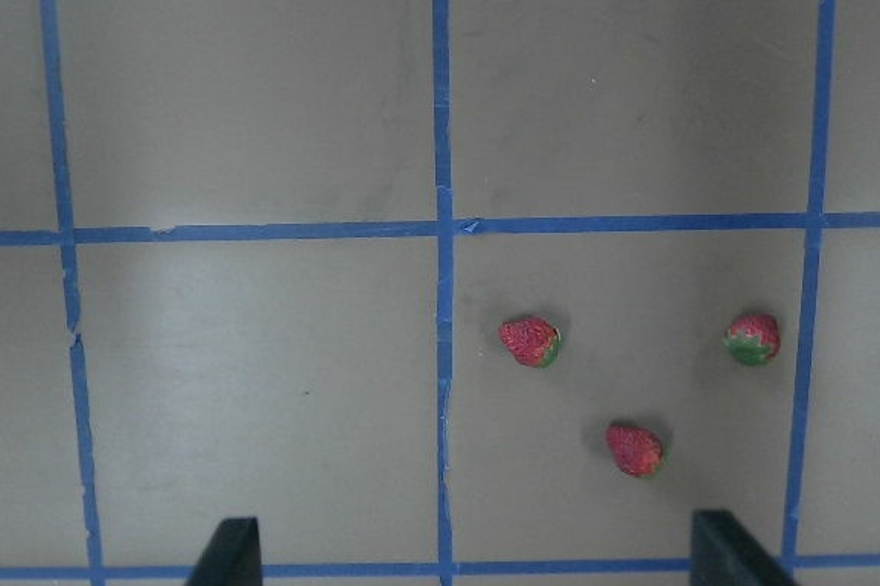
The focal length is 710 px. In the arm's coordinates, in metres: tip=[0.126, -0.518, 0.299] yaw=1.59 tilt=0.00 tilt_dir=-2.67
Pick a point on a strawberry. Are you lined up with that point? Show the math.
Strawberry: pixel (532, 340)
Spot straight below the gripper: (441, 316)
Gap right in the picture ≈ 0.055 m
Gap up in the picture ≈ -0.012 m
Picture right, in the arm's axes = (cos(yaw), sin(yaw)) = (cos(1.59), sin(1.59)) = (-0.019, 1.000)
Picture up, in the arm's axes = (-sin(yaw), cos(yaw)) = (-1.000, -0.019)
Move = gap right × picture right + gap up × picture up = 0.055 × (-0.019, 1.000) + (-0.012) × (-1.000, -0.019) = (0.011, 0.055) m
New position = tip + move = (0.126, -0.518) + (0.011, 0.055) = (0.137, -0.463) m
Length of the move = √(0.011² + 0.055²) = 0.056 m
Lined up (within 0.02 m)? 0.056 ≥ 0.02, so no
